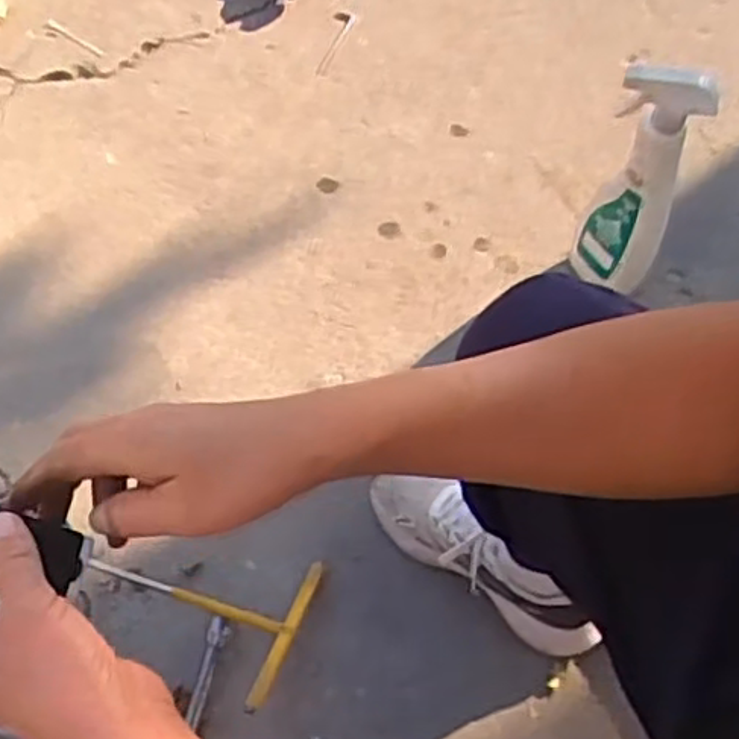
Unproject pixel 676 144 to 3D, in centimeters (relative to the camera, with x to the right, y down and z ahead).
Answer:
(27.8, -20.5, 92.1)

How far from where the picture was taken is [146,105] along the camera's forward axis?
48.83 inches

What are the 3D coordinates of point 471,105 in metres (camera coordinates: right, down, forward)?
(0.126, -0.338, 1.253)

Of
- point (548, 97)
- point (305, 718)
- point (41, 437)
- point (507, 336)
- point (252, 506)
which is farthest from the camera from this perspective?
point (548, 97)

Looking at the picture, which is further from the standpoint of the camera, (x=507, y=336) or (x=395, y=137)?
(x=395, y=137)

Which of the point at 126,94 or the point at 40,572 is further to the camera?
the point at 126,94

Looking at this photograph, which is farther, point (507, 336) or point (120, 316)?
point (120, 316)

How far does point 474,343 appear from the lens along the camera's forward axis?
54.1cm

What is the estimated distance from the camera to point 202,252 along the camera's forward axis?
1139 millimetres

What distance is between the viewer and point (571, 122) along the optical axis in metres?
1.234

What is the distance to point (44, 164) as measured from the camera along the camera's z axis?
1.194 metres

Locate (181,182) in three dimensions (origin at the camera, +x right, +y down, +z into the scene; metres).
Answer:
(-0.243, -0.240, 1.194)

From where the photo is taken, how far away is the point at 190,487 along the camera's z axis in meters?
0.400

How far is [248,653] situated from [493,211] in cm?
60.0

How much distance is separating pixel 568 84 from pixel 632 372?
895mm

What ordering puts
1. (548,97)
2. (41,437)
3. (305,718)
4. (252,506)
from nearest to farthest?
1. (252,506)
2. (305,718)
3. (41,437)
4. (548,97)

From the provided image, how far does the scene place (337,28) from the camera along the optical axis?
1325mm

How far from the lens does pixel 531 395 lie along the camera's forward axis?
41.9 cm

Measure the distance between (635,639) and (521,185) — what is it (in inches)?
28.98

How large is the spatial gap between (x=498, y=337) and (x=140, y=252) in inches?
27.71

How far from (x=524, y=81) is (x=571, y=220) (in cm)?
21.7

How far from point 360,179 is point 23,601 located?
90.7cm

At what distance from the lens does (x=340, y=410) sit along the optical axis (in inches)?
16.39
